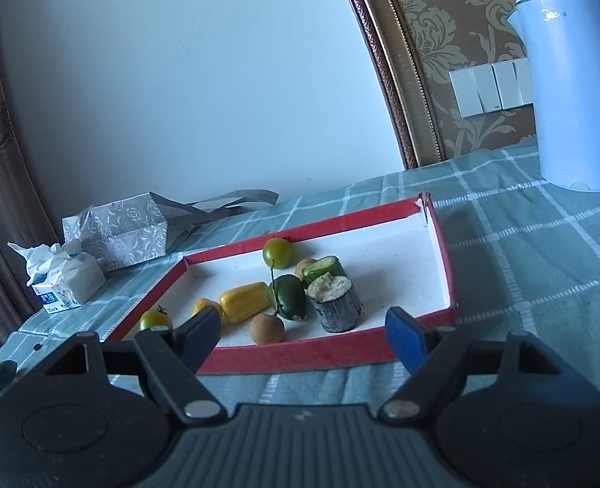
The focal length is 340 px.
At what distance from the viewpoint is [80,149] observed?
0.898 meters

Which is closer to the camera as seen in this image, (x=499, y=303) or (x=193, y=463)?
(x=193, y=463)

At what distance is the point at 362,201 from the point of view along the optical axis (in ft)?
1.630

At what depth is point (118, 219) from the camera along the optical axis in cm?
57.3

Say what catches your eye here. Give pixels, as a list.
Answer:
- blue kettle [588,89]

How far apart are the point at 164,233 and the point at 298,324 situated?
37.8cm

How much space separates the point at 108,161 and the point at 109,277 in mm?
475

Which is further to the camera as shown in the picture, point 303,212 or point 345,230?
point 303,212

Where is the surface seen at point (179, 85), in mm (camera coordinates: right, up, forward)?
(-296, 386, 733)

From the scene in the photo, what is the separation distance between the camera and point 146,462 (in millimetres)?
42

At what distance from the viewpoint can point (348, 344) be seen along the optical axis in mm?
197

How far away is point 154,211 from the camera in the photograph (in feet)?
1.809

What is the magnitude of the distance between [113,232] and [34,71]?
2.802 ft

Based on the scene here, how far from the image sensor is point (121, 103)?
2.607ft

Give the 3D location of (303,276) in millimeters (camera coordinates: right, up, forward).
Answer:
(3, -27, 279)

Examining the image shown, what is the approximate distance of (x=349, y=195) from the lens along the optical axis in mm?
533

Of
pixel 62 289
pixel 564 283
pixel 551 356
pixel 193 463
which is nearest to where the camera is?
pixel 193 463

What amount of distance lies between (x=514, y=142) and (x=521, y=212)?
0.346 meters
